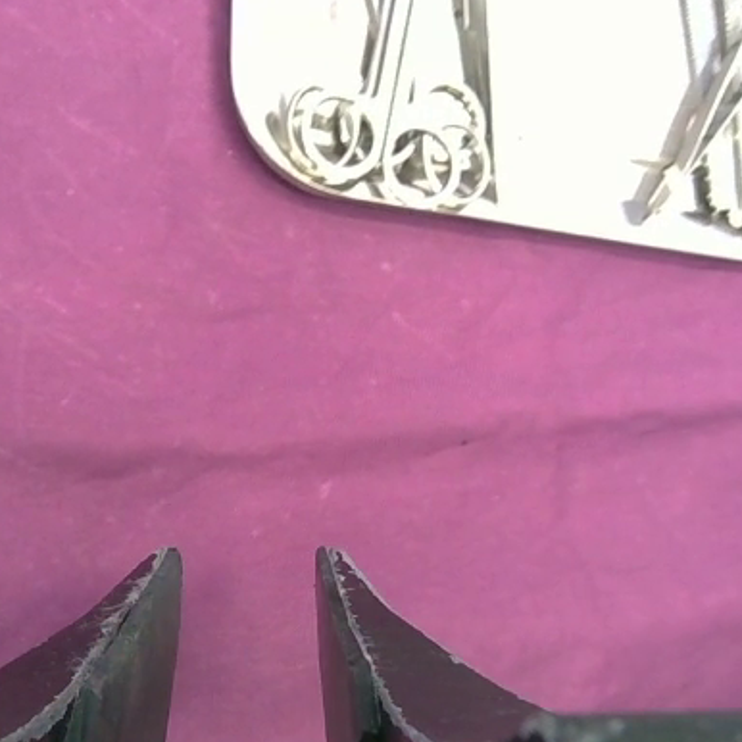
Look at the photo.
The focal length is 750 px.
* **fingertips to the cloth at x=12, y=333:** 0.10m
